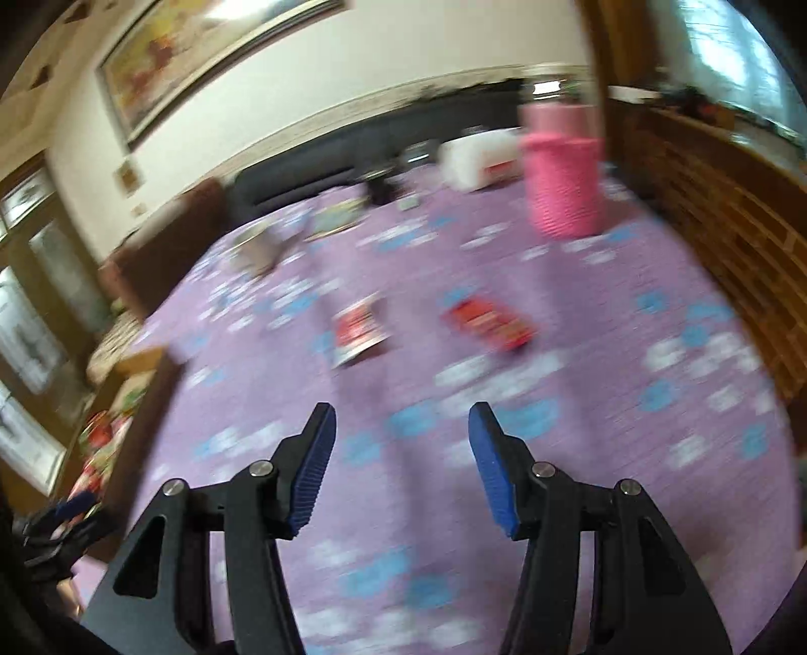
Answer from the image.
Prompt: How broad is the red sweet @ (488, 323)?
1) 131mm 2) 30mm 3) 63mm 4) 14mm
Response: 2

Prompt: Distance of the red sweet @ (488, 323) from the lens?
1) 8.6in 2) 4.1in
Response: 1

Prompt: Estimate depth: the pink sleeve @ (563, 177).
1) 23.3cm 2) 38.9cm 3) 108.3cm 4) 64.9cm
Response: 1

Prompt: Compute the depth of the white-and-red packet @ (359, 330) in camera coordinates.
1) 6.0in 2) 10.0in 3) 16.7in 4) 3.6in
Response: 2

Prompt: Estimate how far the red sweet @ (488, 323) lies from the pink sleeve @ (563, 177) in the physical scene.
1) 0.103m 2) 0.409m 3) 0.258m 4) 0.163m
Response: 4

